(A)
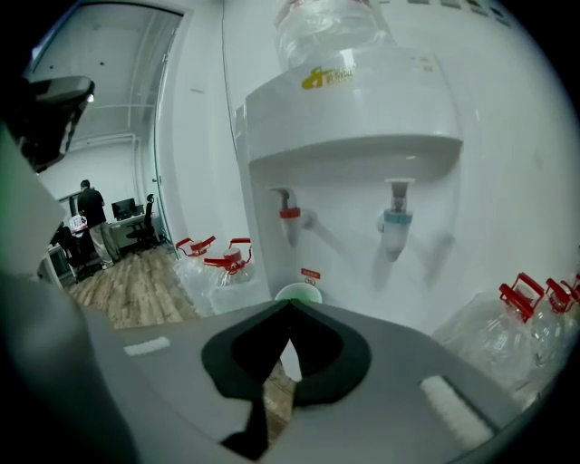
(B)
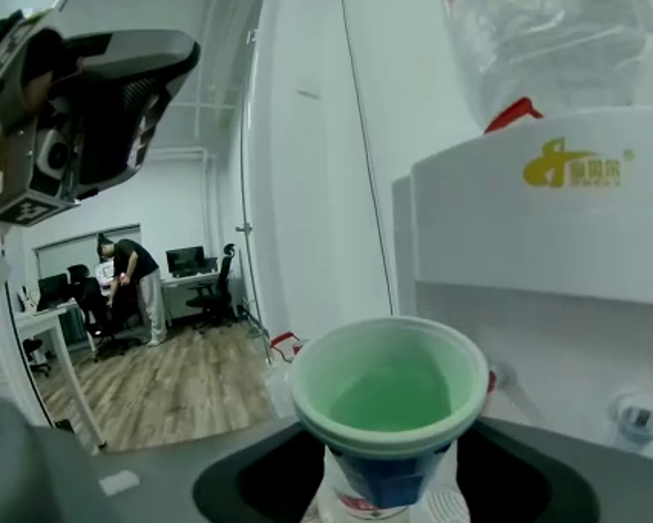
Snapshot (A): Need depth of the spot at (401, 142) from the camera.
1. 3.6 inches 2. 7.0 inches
1

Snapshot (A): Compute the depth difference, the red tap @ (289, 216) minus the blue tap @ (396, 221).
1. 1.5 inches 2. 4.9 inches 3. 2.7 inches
1

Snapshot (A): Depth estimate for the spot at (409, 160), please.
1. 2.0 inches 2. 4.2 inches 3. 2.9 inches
2

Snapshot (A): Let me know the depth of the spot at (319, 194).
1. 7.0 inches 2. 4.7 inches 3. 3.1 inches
1

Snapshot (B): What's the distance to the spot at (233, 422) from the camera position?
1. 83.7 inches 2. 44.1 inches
2

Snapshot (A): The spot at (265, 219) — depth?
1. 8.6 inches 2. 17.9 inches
1

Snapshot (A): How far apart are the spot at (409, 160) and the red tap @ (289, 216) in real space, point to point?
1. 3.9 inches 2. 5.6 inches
2

